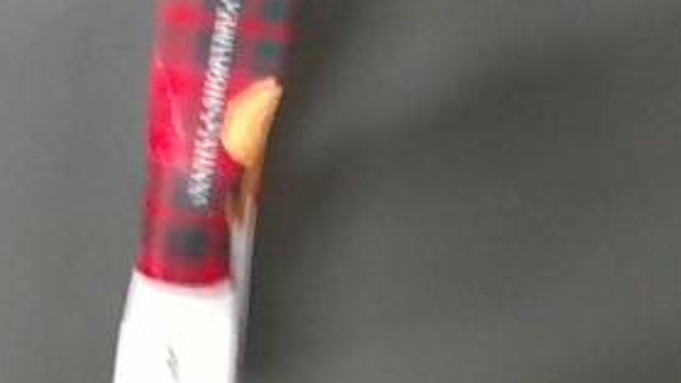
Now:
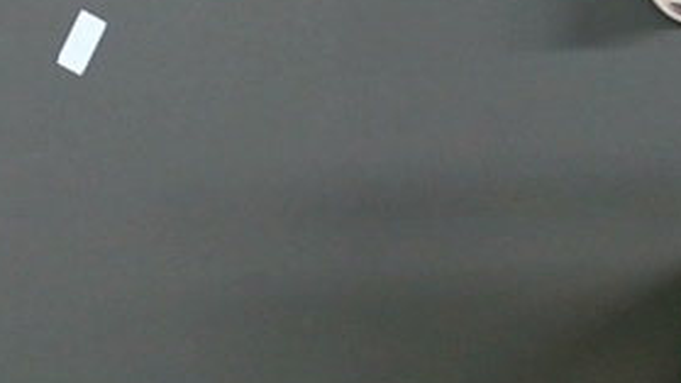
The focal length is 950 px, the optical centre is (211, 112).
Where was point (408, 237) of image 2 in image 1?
out of view
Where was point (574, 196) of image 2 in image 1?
out of view
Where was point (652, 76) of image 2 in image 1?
out of view
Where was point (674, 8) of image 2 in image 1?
out of view
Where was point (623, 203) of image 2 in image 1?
out of view
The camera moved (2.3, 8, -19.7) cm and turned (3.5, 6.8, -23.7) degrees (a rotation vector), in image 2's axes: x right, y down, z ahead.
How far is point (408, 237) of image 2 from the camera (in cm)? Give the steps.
Same point in image 1: out of view, so can't triangulate
Depth by eye: about 60.9 cm
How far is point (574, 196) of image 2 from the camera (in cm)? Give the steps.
Same point in image 1: out of view, so can't triangulate
Depth by eye: about 60.2 cm
